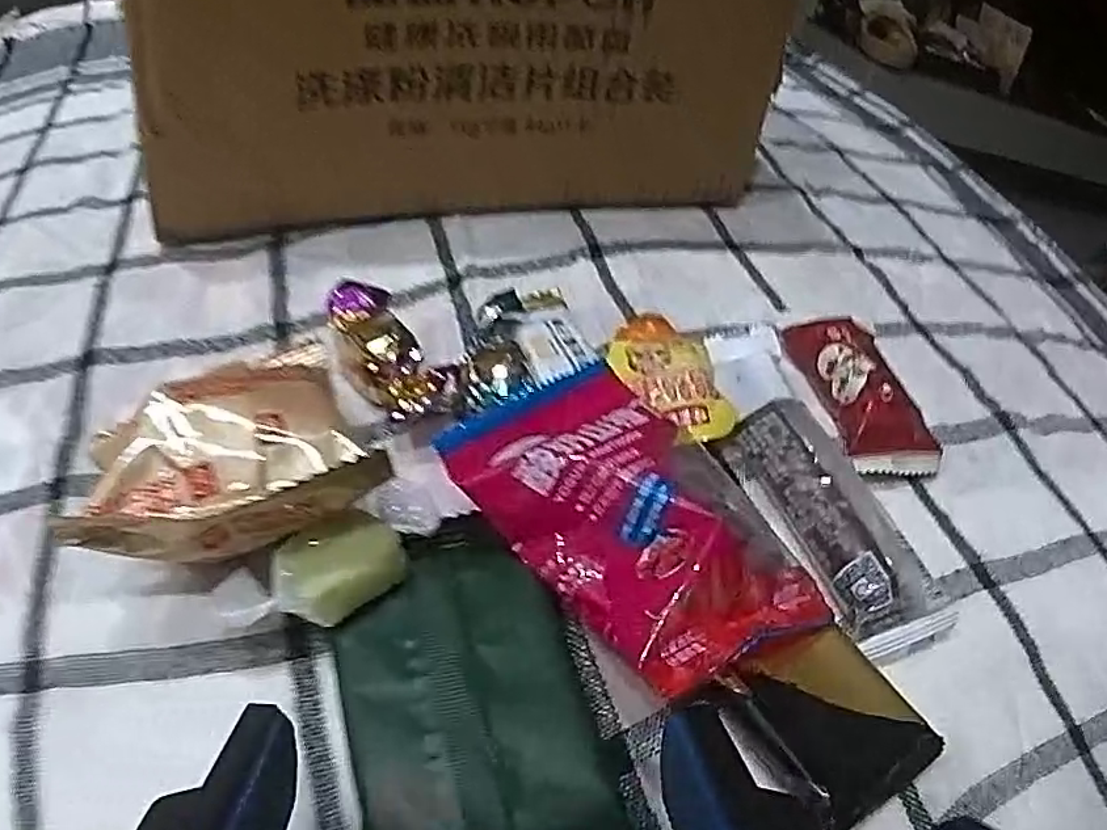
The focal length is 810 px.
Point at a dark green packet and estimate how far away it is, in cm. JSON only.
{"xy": [497, 822], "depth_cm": 13.5}
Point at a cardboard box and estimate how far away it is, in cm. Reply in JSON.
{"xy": [381, 11], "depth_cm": 21.0}
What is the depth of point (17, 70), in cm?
40.6
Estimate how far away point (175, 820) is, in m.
0.089
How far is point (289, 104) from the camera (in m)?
0.227
